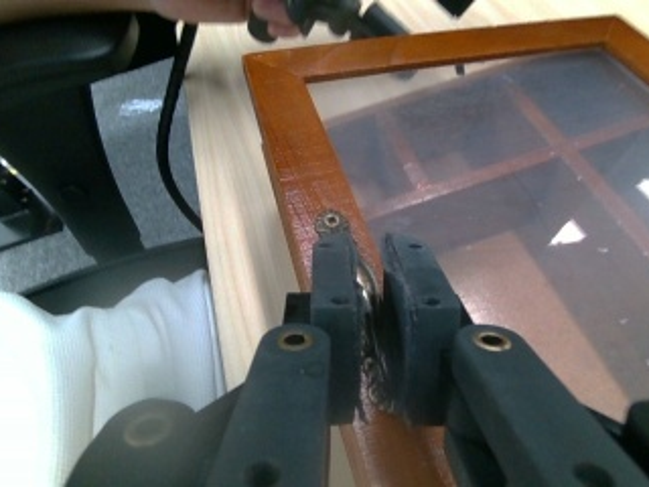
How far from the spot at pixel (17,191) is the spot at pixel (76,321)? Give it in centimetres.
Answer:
~119.9 centimetres
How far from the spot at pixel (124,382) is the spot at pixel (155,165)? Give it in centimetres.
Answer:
~118.2 centimetres
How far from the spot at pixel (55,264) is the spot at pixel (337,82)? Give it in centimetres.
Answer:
~125.6 centimetres
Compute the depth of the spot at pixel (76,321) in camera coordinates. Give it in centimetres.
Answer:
Roughly 31.8 centimetres from the viewpoint.
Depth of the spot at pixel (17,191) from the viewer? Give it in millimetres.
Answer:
Estimated at 1266 millimetres.
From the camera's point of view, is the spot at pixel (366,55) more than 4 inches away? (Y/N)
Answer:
Y
